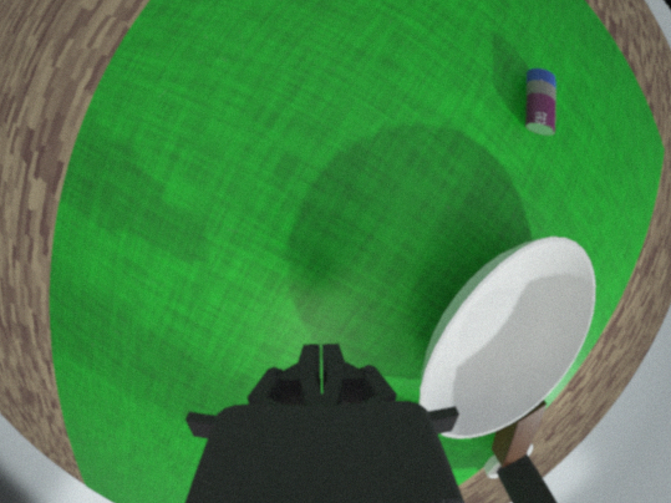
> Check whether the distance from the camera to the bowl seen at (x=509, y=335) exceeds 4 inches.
yes
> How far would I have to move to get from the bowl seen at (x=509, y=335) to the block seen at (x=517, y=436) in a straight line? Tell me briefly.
About 5.8 inches.
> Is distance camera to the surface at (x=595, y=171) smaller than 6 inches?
no
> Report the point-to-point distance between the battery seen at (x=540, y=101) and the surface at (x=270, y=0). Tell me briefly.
roughly 8.2 inches
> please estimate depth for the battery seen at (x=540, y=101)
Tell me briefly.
Estimated at 5.6 inches.
